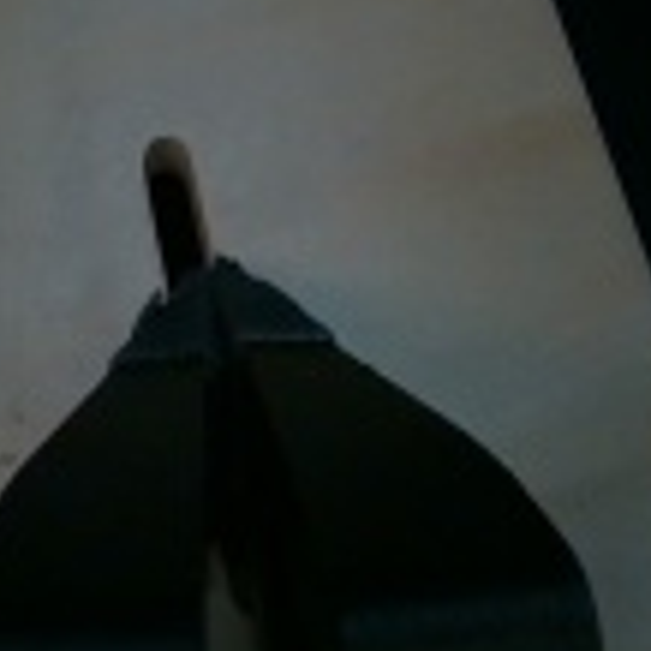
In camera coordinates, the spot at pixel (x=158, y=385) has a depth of 108 millimetres.
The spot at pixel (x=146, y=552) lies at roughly 79 millimetres from the camera.
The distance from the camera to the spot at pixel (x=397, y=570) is 78 millimetres.
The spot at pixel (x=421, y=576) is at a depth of 78 millimetres.
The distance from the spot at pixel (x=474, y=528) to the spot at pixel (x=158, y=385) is 41 millimetres.
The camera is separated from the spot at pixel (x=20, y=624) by 71 millimetres.
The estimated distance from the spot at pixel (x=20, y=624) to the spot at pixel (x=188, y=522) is 18 millimetres.
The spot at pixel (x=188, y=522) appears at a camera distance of 84 millimetres.
